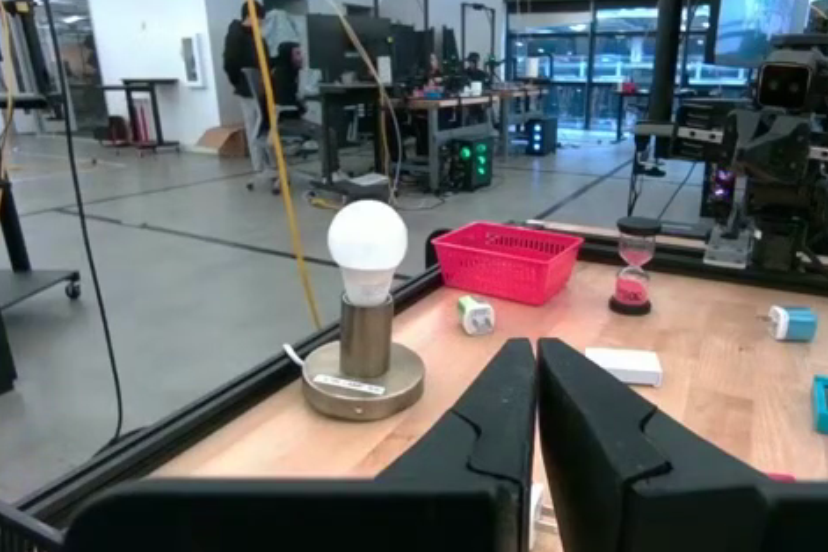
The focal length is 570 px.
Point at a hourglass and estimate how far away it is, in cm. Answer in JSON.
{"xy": [639, 227], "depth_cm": 59.5}
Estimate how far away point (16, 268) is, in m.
2.678
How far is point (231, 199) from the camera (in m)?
4.603
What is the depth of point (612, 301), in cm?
62.8
